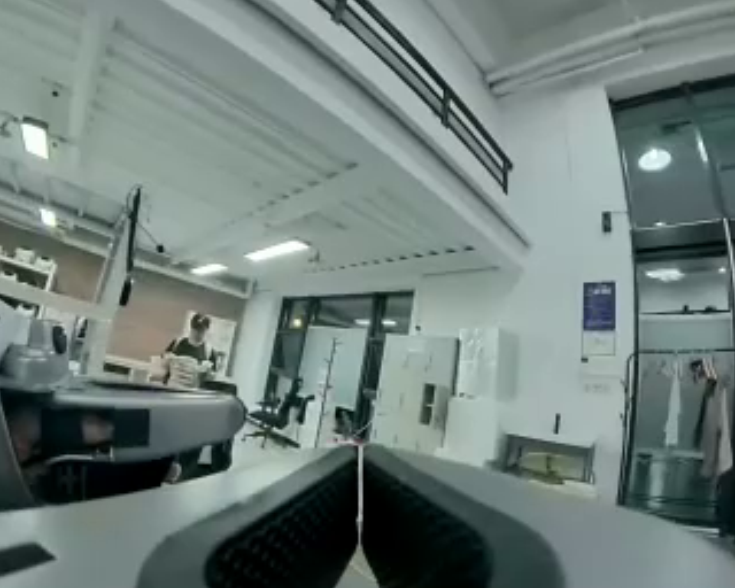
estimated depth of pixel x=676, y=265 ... 8 feet
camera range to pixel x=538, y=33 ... 12 feet
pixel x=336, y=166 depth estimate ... 8 feet
